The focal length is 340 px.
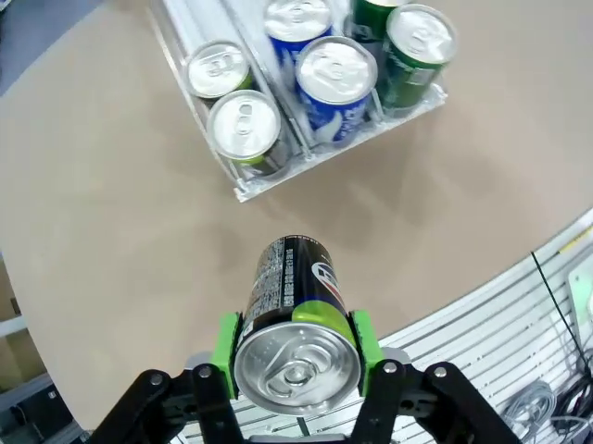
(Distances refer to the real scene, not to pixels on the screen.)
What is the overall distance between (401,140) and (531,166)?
169 mm

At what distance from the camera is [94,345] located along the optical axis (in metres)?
0.375

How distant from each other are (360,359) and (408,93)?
227mm

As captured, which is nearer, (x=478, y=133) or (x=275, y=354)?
(x=275, y=354)

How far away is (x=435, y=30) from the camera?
0.649 feet

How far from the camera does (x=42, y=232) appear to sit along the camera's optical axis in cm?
38.0

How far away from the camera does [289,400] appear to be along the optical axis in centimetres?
11.9

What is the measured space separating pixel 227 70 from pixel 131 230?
9.34 inches

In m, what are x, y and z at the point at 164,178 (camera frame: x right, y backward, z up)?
(-0.154, -0.362, 0.054)

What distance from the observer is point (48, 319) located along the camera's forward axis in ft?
1.255

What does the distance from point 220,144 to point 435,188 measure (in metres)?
0.231

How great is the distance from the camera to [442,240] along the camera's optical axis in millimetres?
338

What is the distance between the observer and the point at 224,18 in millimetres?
347

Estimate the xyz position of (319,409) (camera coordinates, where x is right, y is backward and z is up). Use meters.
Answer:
(0.008, -0.119, -0.074)

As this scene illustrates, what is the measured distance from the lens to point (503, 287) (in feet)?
1.501

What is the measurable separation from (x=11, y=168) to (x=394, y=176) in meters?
0.563

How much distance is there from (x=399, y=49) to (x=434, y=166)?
167mm

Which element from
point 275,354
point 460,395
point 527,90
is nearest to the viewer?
point 460,395

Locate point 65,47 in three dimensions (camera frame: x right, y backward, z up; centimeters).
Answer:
(-36.3, -37.5, 27.6)

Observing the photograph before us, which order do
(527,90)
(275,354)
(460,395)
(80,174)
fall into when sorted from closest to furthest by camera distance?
(460,395) → (275,354) → (527,90) → (80,174)

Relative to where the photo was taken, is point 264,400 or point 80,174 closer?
point 264,400

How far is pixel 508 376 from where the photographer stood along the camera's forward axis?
0.456 metres
